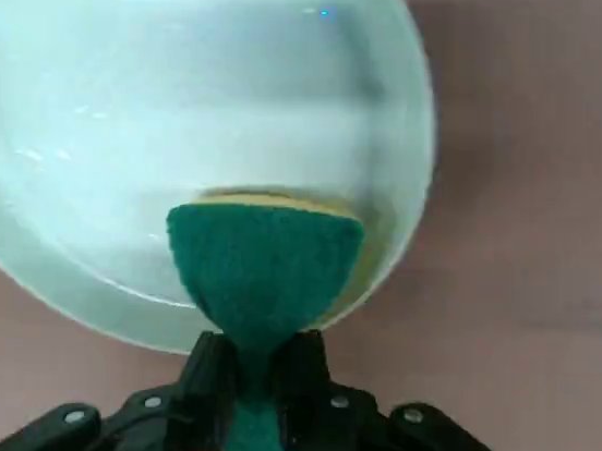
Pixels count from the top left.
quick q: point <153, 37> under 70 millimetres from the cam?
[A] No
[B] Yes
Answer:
A
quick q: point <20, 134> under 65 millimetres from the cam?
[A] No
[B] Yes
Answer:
A
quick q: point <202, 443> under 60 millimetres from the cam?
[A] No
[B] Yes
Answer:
A
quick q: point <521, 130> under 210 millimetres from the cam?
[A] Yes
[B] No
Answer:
A
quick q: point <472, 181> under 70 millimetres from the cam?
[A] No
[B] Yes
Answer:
A
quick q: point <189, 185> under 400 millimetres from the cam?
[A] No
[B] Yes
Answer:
B
